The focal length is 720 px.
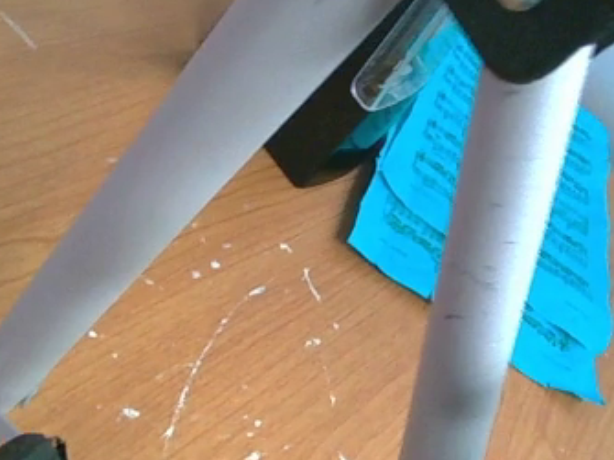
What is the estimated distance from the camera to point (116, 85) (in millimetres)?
367

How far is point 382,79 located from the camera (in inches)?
14.41

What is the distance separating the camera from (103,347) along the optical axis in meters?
0.295

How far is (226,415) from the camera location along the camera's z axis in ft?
1.024

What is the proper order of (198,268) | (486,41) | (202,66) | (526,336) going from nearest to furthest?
1. (486,41)
2. (202,66)
3. (198,268)
4. (526,336)

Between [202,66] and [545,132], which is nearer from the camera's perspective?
[545,132]

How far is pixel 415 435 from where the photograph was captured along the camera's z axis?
113mm

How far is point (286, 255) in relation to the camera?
1.234 ft

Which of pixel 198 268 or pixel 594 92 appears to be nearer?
pixel 198 268

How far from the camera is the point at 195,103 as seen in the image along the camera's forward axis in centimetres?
12.3

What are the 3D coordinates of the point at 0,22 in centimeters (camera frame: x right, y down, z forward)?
(-14.4, -9.8, 34.4)

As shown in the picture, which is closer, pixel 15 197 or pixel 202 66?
pixel 202 66

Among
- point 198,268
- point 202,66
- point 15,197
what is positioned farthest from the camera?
point 198,268

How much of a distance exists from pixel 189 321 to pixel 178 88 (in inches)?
8.26

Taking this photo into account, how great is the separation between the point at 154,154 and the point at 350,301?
0.866 ft

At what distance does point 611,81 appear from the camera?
695 mm

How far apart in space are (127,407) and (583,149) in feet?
1.636

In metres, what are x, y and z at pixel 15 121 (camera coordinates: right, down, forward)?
(-0.128, -0.048, 0.323)

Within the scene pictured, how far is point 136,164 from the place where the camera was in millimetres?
137

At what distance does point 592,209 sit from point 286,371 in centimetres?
36.3

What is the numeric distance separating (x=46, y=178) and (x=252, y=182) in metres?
0.109

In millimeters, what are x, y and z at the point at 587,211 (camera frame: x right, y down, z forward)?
(234, -15, 585)

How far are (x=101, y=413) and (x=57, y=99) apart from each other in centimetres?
14.9
